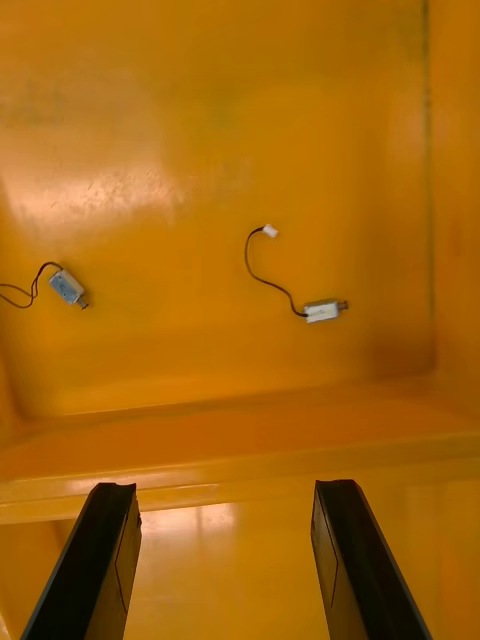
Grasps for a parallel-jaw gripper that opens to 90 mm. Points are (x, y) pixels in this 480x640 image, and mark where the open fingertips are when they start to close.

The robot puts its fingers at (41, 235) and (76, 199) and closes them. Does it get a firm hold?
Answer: No

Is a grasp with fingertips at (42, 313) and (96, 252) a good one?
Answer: Yes

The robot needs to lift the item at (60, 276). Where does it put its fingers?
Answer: [[56, 304], [90, 271]]

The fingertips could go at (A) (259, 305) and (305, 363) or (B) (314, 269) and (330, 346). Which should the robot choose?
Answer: B

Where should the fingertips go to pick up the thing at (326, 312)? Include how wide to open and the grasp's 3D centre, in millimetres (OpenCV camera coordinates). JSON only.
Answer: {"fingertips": [[320, 284], [328, 332]], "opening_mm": 33, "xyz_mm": [62, -1, 260]}

